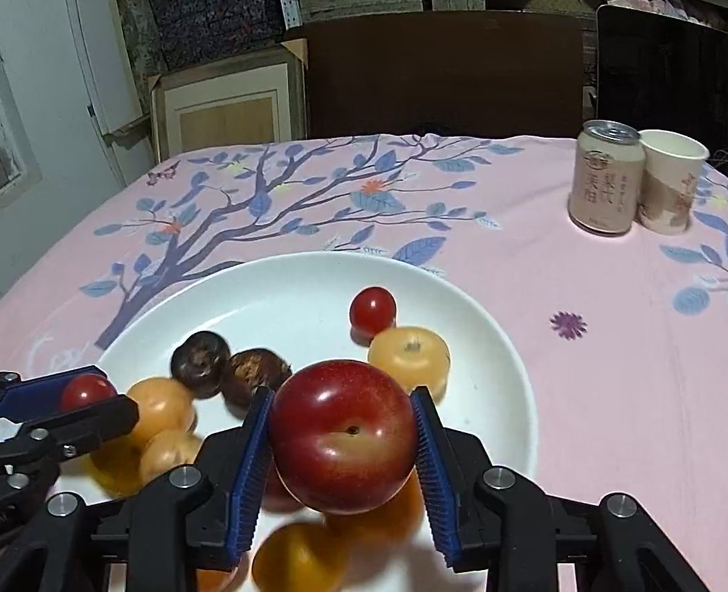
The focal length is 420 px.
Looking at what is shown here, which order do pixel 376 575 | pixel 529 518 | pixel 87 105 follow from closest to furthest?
1. pixel 529 518
2. pixel 376 575
3. pixel 87 105

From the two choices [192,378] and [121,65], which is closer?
[192,378]

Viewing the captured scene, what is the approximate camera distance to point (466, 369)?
22.8 cm

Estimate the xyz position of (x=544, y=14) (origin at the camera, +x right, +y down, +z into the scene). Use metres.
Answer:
(0.507, -0.769, 0.890)

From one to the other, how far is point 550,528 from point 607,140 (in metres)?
0.330

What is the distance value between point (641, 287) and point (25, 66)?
5.212 ft

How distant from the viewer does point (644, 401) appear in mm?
204

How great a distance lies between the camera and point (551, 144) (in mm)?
480

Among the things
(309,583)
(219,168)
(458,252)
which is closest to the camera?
(309,583)

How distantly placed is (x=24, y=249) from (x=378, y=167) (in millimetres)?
1242

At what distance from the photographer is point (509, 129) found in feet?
3.667

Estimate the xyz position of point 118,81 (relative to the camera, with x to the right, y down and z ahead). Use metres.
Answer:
(-0.907, -0.801, 1.222)

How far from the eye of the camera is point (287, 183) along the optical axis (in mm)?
479

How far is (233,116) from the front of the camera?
1.269 metres

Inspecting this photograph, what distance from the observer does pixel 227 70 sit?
121.8 cm

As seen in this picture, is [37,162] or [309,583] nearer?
[309,583]

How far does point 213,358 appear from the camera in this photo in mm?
237

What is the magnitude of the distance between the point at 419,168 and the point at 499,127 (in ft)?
2.708

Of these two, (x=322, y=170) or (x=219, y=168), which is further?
(x=219, y=168)

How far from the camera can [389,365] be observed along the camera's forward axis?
208 mm

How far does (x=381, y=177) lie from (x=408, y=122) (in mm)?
846

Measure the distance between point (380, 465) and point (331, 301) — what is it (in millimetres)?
193

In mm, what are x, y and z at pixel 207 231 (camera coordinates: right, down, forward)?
(-160, -66, 408)
